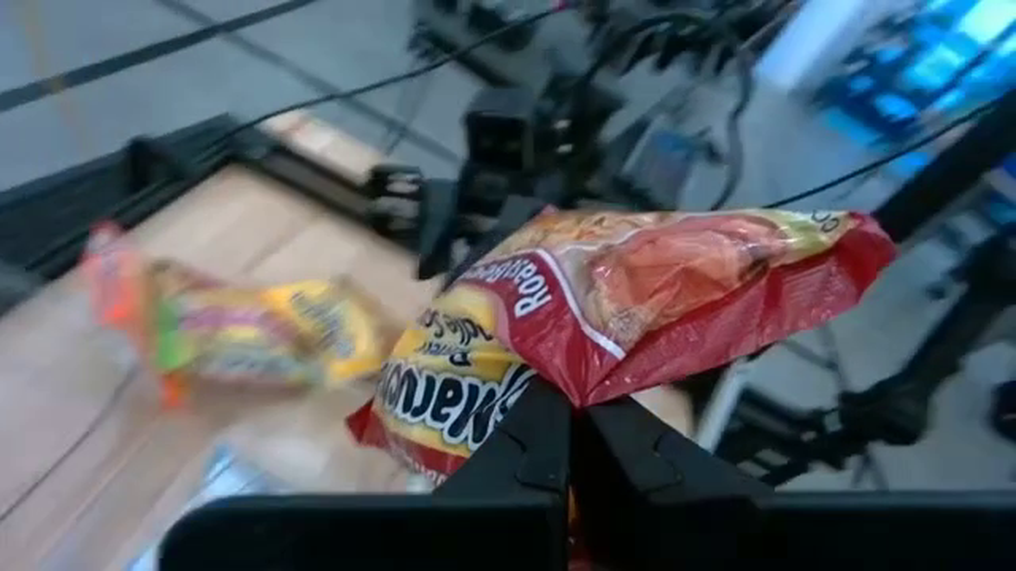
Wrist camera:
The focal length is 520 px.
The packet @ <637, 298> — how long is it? 8.3 cm
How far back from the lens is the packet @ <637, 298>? 9.9 cm
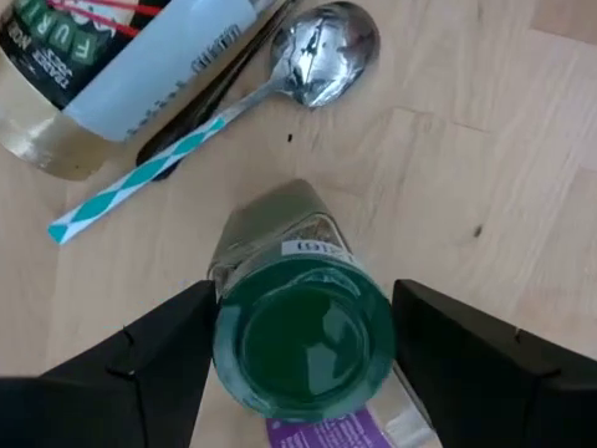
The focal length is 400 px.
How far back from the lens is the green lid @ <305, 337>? 8.8 cm
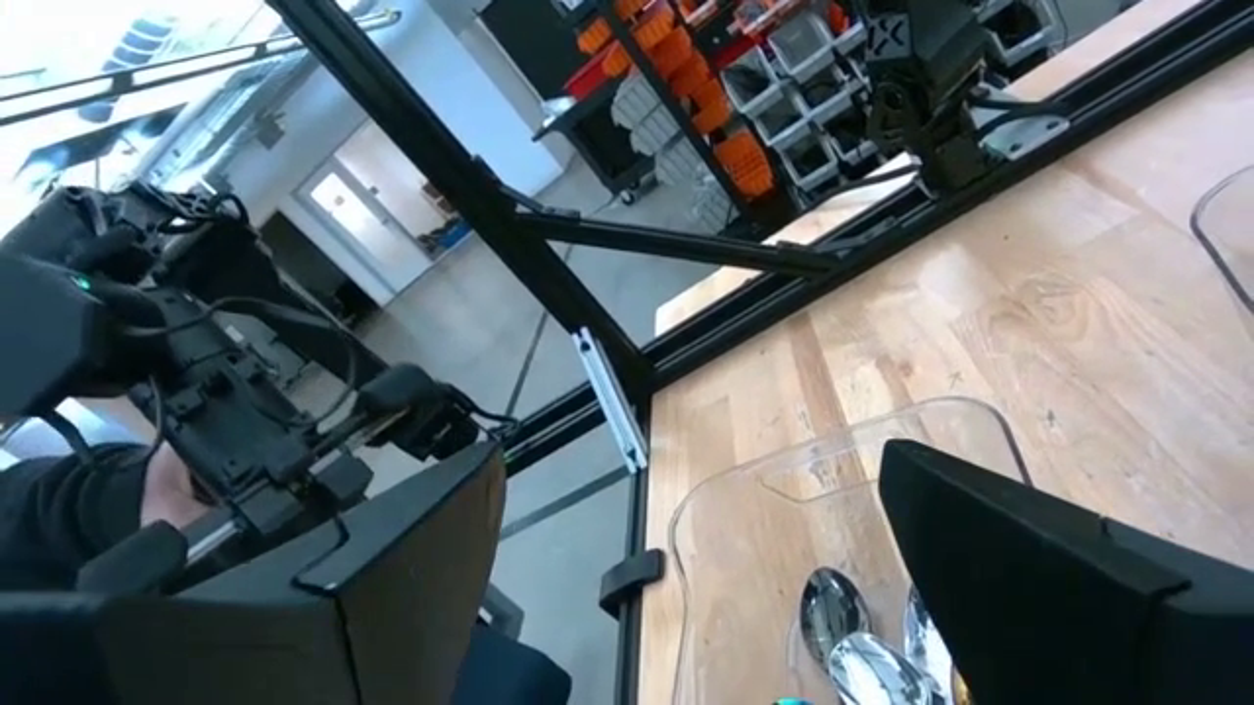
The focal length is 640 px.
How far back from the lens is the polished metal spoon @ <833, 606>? 34.0 cm
